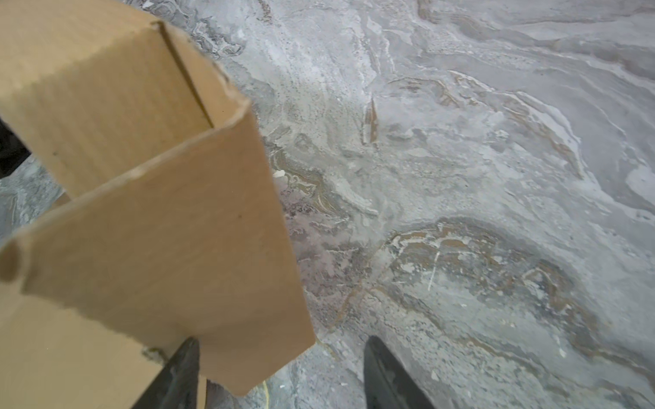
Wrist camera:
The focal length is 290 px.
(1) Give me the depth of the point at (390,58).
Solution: around 0.301 meters
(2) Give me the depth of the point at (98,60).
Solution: around 0.067 meters
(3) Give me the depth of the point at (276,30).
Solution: around 0.337 meters
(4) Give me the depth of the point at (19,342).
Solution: around 0.194 meters
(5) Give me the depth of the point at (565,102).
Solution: around 0.263 meters
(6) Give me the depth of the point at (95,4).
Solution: around 0.091 meters
